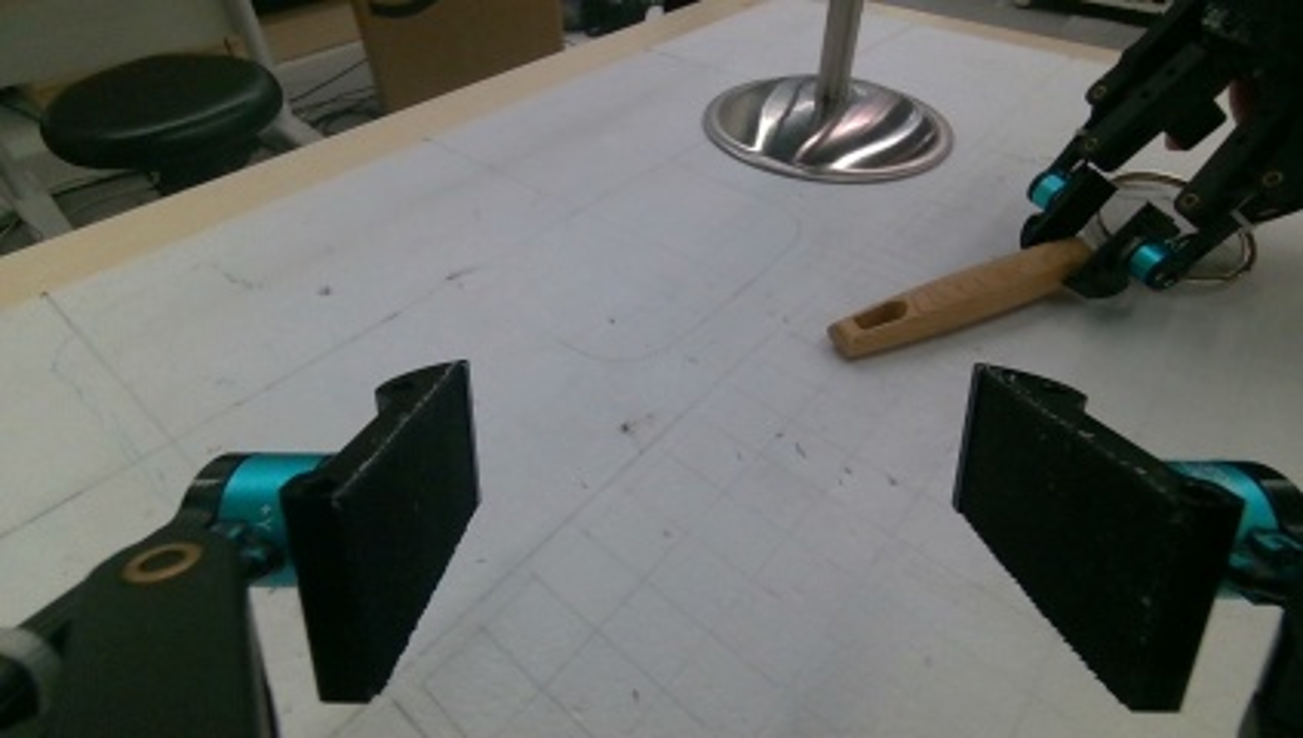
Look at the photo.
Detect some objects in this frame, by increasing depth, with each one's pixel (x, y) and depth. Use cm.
1. silver metal stand: [831, 124], 39.1 cm
2. black round stool: [185, 121], 90.2 cm
3. cardboard box: [419, 50], 147.1 cm

